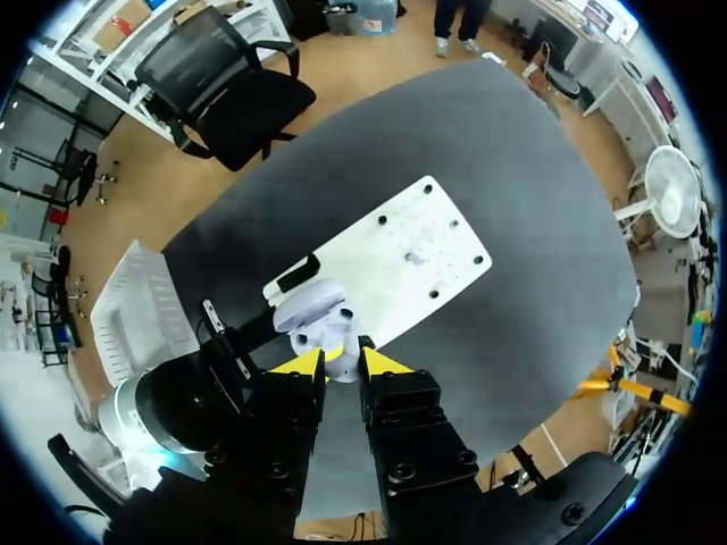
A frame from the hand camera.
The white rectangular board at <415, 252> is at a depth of 31.4 cm.
